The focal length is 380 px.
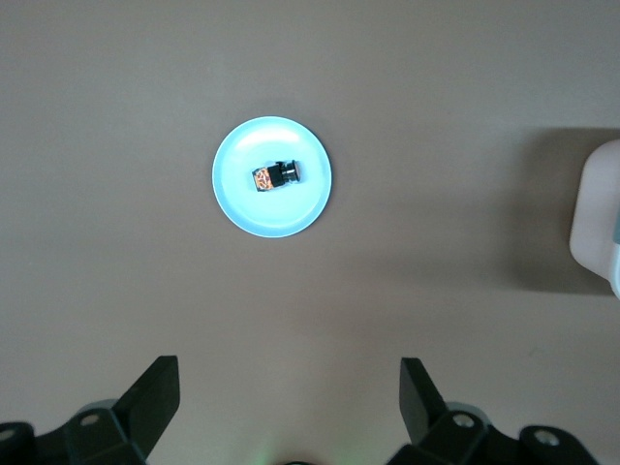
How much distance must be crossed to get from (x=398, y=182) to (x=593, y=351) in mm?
436

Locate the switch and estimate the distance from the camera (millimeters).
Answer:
[276, 174], 564 millimeters

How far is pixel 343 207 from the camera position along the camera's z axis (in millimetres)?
599

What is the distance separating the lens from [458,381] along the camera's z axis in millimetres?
651

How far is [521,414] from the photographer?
2.156 feet

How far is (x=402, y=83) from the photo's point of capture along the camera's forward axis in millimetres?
554

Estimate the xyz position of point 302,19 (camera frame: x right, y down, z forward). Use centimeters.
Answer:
(-1.5, -31.6, 54.4)

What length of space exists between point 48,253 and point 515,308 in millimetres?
801

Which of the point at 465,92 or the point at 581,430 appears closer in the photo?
the point at 465,92

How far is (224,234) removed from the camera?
0.622 metres

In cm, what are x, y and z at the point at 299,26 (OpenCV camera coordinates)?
(-1.9, -30.7, 54.6)

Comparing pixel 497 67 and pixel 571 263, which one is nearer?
pixel 497 67

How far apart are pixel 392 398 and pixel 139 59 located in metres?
0.699

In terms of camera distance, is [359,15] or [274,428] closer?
[359,15]

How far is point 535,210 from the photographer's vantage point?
58.0 centimetres

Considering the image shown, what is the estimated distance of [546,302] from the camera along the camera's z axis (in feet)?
2.004

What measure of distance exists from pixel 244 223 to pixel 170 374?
1.542ft

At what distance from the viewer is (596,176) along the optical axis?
515 mm
